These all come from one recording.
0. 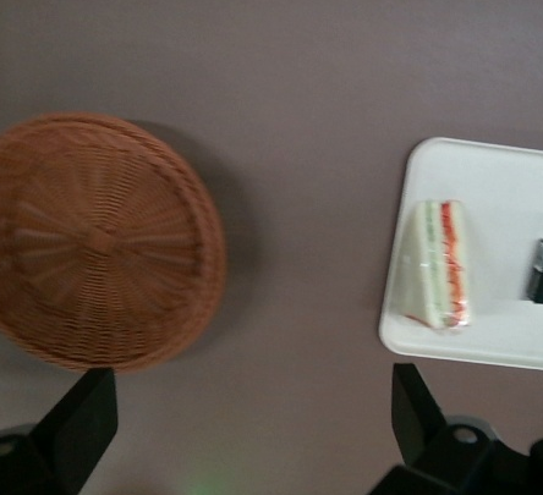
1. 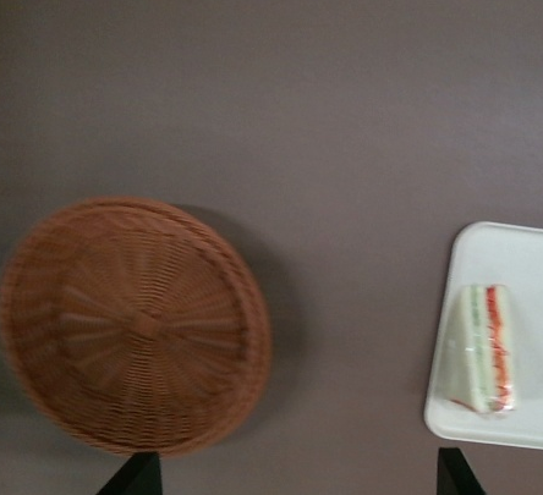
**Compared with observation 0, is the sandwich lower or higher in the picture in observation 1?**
Lower

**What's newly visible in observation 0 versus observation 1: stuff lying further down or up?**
Down

